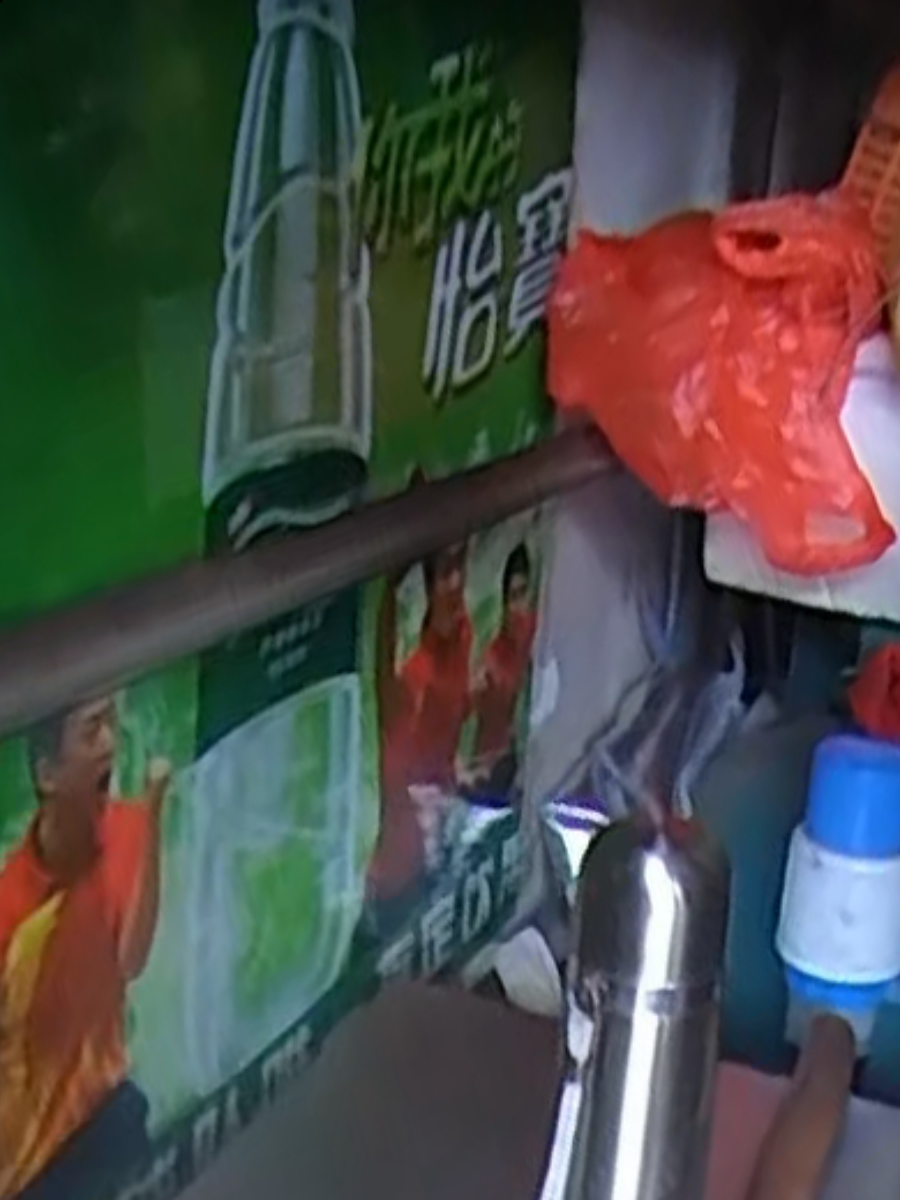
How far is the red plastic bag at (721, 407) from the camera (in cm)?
118.2
